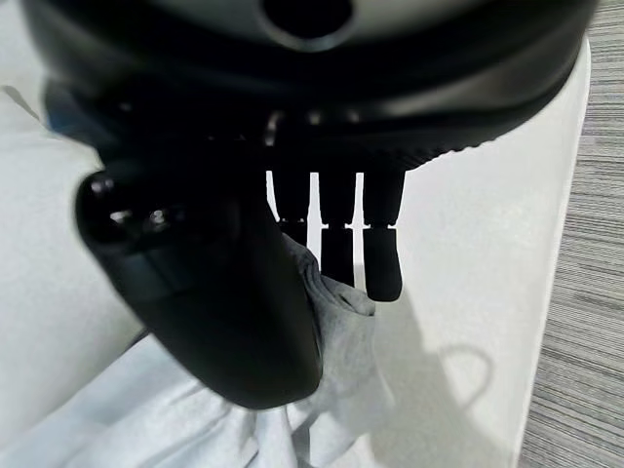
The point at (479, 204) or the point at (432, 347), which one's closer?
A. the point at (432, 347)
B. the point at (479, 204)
A. the point at (432, 347)

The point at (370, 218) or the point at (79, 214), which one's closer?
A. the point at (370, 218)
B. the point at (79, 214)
B. the point at (79, 214)

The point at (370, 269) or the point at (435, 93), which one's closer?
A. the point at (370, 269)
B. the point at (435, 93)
B. the point at (435, 93)

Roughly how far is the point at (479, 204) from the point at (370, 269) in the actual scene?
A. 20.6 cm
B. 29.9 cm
A. 20.6 cm

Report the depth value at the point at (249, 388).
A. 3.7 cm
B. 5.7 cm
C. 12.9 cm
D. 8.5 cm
D. 8.5 cm

